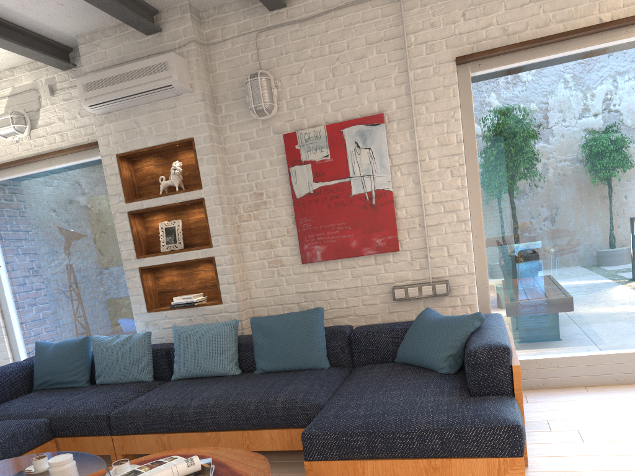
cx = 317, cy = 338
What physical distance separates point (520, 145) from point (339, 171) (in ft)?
4.08

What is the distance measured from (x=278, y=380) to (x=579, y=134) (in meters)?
2.54

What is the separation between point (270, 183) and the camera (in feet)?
13.4

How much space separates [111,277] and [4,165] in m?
1.31

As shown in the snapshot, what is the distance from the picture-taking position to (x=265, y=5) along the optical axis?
3.73m

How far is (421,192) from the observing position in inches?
149

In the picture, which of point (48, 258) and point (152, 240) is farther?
point (48, 258)

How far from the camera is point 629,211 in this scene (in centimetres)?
356

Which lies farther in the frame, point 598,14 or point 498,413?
point 598,14

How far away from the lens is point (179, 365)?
3.90 m

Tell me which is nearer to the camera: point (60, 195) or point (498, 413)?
point (498, 413)

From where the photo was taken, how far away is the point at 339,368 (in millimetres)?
3657

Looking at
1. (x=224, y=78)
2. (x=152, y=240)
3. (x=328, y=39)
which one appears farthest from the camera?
(x=152, y=240)

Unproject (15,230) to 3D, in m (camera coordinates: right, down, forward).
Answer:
(-2.76, -0.99, 4.94)

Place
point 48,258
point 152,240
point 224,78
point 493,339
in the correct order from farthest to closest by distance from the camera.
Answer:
point 48,258 → point 152,240 → point 224,78 → point 493,339

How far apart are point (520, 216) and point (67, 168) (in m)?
3.72

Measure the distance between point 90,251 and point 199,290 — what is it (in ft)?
3.76

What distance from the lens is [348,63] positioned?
3.75 meters

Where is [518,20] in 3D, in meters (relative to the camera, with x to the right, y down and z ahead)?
(1.27, -2.01, 3.42)

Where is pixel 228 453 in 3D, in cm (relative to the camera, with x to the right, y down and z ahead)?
(-37, 48, 226)

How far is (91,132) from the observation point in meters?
4.41

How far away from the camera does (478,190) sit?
12.2ft

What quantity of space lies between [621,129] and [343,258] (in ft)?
6.53
